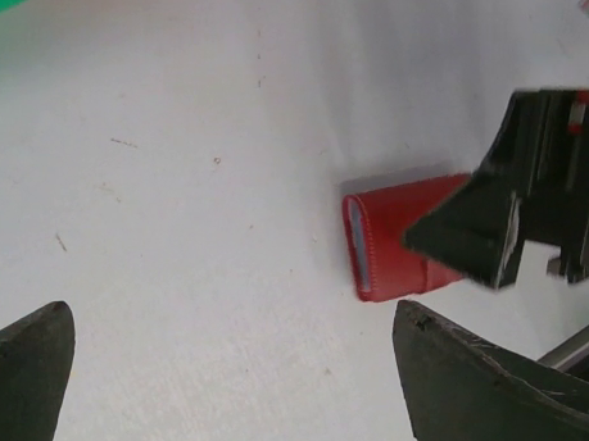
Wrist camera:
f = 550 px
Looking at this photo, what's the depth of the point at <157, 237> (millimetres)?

Roughly 322 millimetres.

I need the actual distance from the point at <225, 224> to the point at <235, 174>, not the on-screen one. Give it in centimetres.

Roughly 3.2 centimetres.

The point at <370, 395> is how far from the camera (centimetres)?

Roughly 39.5 centimetres.

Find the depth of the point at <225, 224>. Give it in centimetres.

Roughly 34.2 centimetres.

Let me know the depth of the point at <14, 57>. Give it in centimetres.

Roughly 28.4 centimetres.

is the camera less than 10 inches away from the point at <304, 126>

Nope.

